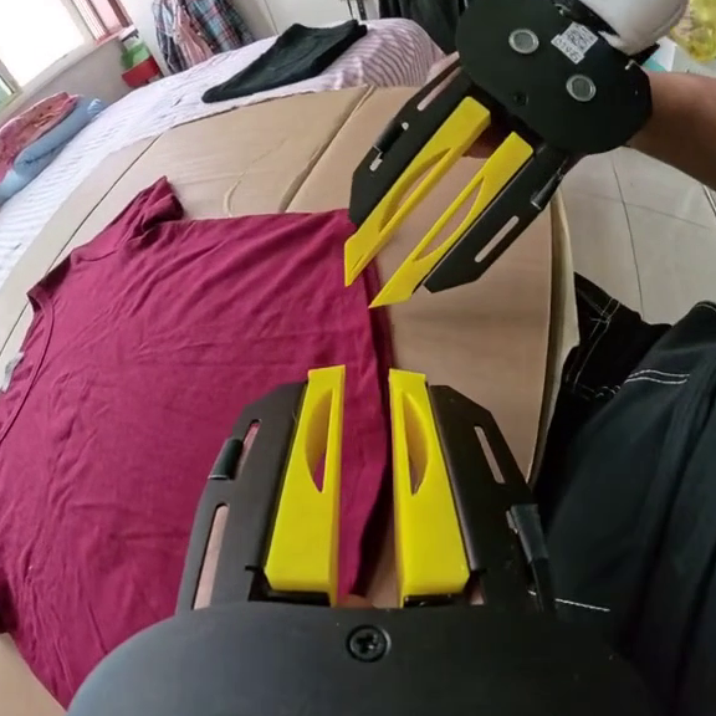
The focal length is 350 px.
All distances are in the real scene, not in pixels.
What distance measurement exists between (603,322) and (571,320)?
9.3 cm

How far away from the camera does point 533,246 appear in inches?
12.06

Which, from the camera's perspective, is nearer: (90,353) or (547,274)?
(547,274)

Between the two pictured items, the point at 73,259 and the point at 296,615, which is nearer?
the point at 296,615

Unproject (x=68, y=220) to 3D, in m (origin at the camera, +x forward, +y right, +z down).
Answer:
(0.765, -0.836, -0.408)

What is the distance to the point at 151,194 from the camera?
0.576 metres

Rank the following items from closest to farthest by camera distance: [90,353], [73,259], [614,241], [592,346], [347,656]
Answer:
[347,656] < [592,346] < [90,353] < [73,259] < [614,241]

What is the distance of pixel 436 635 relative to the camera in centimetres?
4.5

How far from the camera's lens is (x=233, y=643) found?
1.70 inches

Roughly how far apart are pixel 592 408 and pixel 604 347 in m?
0.073

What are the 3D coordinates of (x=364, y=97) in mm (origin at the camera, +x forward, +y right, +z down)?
(585, 14, -515)

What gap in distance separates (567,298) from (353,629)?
1.070ft

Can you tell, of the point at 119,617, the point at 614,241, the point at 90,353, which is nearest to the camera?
the point at 119,617

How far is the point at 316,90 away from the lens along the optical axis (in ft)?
2.365

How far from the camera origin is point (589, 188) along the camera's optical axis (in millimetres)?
1357

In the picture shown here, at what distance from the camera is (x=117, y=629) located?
0.718 ft

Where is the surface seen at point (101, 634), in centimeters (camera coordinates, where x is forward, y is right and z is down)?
(21.8, -25.4, 26.8)

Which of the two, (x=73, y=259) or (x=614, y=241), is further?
(x=614, y=241)

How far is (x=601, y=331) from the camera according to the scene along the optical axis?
0.324 meters

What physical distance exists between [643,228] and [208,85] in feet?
6.375

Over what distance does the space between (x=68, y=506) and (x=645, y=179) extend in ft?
7.826

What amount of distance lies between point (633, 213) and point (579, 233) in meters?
0.366

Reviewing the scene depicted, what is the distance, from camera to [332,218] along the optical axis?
383 millimetres
